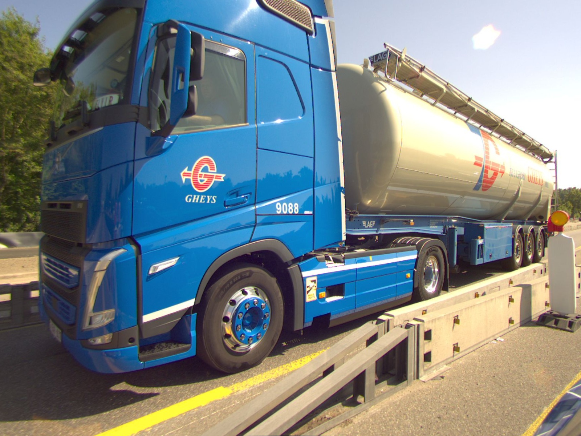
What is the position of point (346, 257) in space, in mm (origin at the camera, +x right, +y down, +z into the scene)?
(727, 493, 4679)

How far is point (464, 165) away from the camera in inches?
270

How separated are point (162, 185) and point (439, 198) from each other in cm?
551

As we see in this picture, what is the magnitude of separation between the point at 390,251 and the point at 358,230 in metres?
0.54

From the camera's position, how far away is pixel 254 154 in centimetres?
333

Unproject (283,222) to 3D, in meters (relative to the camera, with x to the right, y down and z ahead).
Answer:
(-0.08, 0.04, 3.62)

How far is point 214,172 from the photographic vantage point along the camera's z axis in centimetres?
307

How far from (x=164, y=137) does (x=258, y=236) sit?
1.17 metres

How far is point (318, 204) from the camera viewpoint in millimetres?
3984

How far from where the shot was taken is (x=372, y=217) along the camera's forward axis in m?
5.70

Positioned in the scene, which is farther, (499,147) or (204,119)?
(499,147)

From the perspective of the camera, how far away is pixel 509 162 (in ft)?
28.9

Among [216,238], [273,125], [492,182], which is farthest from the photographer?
[492,182]

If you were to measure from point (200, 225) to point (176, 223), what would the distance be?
0.20 meters

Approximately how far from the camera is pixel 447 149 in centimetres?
627

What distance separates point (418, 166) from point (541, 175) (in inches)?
320

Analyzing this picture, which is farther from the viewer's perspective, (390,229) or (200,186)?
(390,229)

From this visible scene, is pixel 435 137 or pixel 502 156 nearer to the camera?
pixel 435 137

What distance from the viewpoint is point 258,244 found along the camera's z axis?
11.1ft

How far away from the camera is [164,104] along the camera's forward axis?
9.62ft

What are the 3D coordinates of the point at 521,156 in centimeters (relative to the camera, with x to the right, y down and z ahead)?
(615, -157, 963)

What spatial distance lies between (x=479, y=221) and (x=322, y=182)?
6.69m

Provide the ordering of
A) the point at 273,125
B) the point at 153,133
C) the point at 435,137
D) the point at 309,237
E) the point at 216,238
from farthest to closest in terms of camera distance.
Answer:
the point at 435,137, the point at 309,237, the point at 273,125, the point at 216,238, the point at 153,133
